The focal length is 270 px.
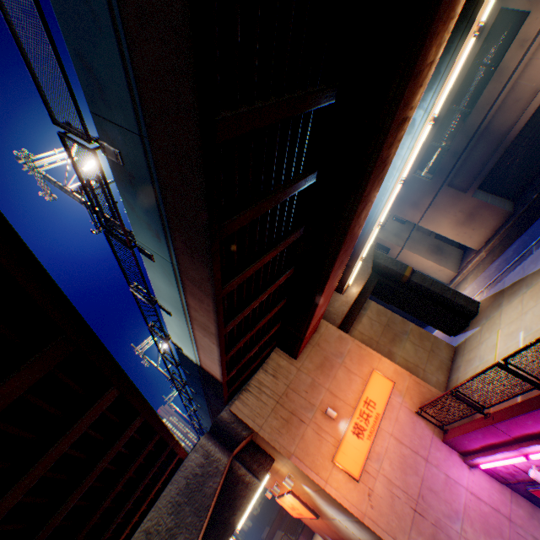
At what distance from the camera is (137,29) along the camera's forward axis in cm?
301

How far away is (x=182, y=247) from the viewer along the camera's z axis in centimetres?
545

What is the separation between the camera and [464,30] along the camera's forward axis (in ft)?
24.7

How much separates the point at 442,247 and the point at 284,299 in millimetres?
27675

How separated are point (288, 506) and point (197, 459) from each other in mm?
11122

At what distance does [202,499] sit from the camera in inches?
378

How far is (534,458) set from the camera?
8789 mm

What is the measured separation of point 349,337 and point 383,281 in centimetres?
728

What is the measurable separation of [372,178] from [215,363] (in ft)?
23.5

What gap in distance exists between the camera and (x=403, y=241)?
30.4 metres

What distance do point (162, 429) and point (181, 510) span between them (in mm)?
4650

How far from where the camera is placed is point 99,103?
418cm

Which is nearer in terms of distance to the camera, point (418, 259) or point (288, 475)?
point (288, 475)

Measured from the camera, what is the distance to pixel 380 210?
471 inches

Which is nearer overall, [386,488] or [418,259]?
[386,488]

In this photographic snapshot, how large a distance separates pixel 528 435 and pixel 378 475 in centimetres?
510

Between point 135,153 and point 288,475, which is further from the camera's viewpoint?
point 288,475

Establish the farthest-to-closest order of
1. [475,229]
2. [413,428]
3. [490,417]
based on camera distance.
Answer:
[475,229], [413,428], [490,417]

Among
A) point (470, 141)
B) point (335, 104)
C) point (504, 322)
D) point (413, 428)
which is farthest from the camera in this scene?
point (470, 141)

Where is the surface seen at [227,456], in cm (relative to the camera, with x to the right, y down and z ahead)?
(-167, 731, 1056)

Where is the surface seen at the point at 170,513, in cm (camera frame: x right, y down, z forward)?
(-341, 837, 928)

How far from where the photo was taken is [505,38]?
1800 cm

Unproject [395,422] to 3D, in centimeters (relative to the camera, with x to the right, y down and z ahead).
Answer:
(538, 654, 1159)
